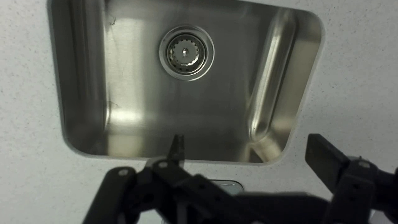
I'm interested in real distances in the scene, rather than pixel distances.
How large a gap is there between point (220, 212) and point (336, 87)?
0.371 metres

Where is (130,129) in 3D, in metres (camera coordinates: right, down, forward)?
(-0.157, 0.037, 0.521)

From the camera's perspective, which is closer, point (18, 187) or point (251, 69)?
point (18, 187)

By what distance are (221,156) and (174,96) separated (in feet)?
0.568

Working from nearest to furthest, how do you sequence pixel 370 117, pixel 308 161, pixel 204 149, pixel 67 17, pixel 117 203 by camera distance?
pixel 117 203
pixel 308 161
pixel 67 17
pixel 370 117
pixel 204 149

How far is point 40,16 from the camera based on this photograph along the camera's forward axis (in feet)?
0.956

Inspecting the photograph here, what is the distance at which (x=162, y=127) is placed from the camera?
0.537 meters

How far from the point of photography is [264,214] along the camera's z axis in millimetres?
82

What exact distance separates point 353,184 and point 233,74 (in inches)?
17.10

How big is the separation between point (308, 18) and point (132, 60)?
33.6cm

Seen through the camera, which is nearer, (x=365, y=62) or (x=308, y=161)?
(x=308, y=161)

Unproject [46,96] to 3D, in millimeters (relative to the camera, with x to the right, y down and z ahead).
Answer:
(-223, -23, 332)

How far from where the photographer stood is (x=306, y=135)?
0.406 meters

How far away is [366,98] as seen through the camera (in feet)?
1.260

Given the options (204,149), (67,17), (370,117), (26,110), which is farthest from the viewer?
(204,149)

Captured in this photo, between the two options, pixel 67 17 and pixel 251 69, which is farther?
pixel 251 69

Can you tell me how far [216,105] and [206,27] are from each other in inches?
6.88

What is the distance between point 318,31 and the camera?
0.340 meters

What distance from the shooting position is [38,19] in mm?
292

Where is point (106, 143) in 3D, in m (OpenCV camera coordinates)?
(-0.190, 0.064, 0.461)

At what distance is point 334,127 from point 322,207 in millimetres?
369

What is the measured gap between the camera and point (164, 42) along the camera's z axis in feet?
1.553

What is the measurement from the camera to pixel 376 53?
35.2cm
